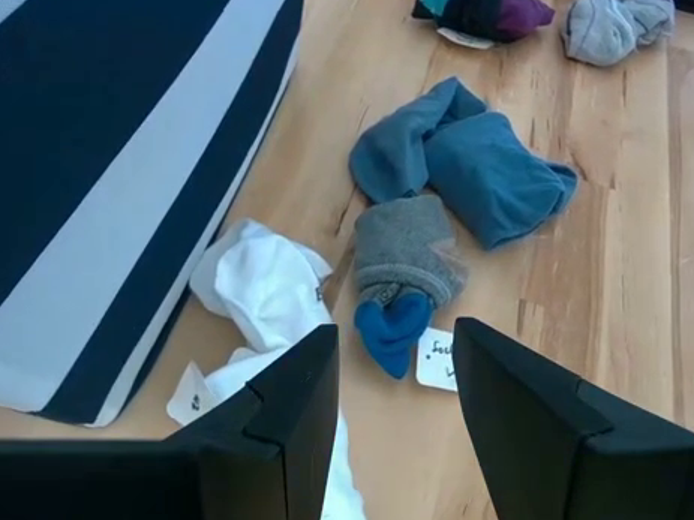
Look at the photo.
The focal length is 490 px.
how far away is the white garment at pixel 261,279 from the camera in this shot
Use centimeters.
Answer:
about 29.3 cm
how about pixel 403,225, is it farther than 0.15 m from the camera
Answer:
yes
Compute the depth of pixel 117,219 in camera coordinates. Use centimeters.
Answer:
about 19.8 cm
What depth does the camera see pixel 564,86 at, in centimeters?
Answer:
about 46.9 cm
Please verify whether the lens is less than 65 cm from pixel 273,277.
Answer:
yes
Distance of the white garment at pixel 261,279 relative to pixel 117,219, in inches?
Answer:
about 4.2 in
